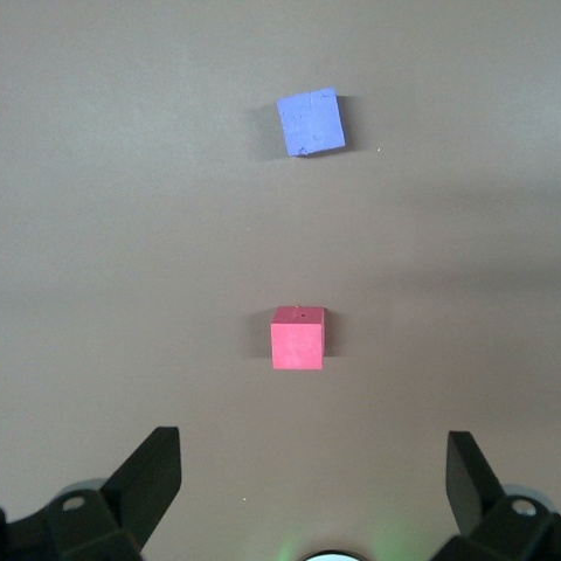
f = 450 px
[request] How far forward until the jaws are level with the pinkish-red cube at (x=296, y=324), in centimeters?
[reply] 36.8 cm forward.
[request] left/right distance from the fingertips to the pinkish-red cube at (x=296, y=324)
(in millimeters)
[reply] 45 mm left, more or less.
